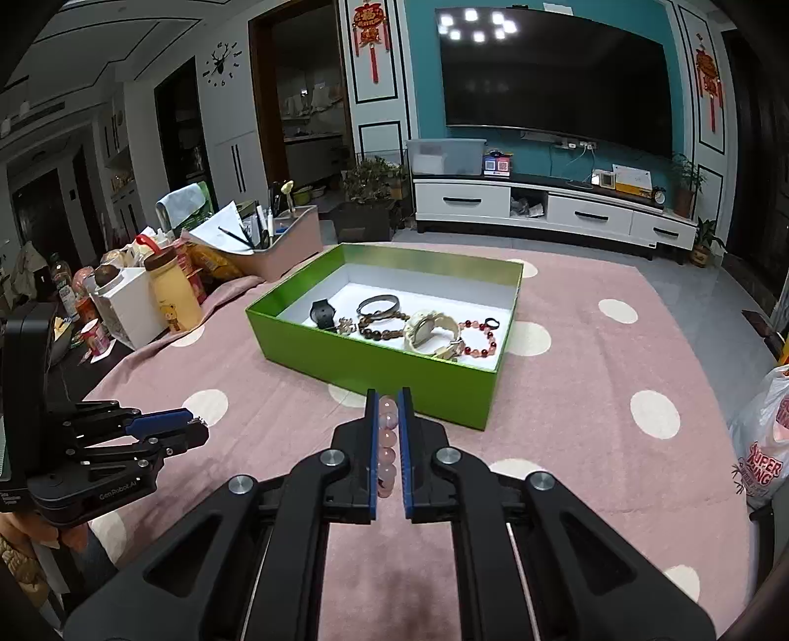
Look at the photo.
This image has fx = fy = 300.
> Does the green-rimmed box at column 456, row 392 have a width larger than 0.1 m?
Yes
